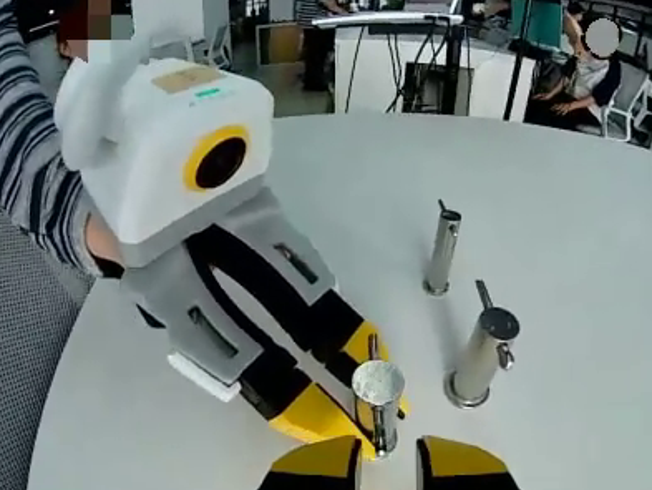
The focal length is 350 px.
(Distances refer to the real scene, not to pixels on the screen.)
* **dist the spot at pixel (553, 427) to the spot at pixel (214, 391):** 17.9 cm.
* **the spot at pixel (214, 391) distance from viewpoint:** 12.2 cm.
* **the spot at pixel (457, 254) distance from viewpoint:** 26.8 cm.
